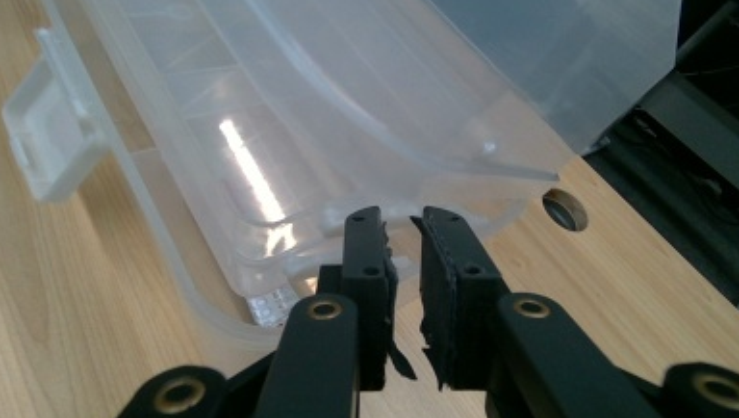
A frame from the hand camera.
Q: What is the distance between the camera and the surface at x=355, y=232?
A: 4.0 inches
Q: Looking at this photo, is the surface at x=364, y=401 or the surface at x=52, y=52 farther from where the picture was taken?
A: The surface at x=364, y=401
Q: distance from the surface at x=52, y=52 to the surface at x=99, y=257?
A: 4.4 inches
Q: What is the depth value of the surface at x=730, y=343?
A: 14.2 inches
